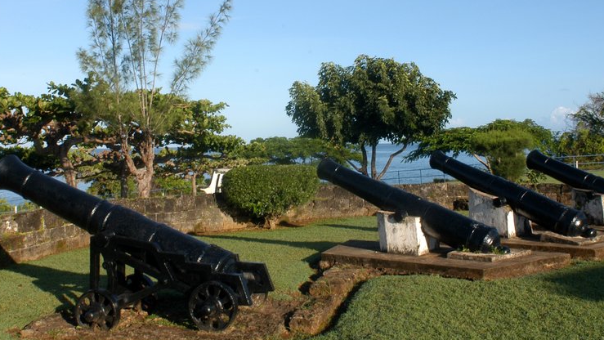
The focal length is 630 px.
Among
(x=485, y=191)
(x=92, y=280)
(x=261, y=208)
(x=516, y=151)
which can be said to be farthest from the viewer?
(x=516, y=151)

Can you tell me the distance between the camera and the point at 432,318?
18.4ft

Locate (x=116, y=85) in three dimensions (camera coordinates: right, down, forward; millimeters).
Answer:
(-4266, -1949, 14466)

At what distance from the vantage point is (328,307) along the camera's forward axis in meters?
6.21

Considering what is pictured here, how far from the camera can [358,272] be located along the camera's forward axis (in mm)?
7816

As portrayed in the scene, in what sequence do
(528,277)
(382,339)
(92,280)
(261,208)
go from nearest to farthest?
1. (382,339)
2. (92,280)
3. (528,277)
4. (261,208)

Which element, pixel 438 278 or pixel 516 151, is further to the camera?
pixel 516 151

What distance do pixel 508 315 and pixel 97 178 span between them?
649 inches

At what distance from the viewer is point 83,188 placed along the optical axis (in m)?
25.1

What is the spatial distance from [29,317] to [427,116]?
2188 cm

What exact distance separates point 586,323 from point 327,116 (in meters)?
21.8

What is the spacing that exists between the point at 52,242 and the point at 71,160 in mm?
6090

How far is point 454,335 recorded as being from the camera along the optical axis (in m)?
5.09

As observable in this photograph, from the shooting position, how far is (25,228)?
9.75 metres

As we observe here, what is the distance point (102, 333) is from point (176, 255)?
3.06 ft

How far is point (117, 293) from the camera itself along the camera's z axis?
19.7ft

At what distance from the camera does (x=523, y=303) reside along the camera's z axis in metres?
5.98

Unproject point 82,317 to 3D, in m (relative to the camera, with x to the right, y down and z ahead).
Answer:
(-2.04, 1.37, 5.90)

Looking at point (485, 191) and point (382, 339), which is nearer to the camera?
point (382, 339)

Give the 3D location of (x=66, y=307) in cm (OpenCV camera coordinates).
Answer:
(-247, 144, 668)

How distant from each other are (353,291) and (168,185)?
17.3m

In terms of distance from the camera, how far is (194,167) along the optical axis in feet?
57.8

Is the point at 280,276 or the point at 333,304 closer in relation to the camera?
the point at 333,304
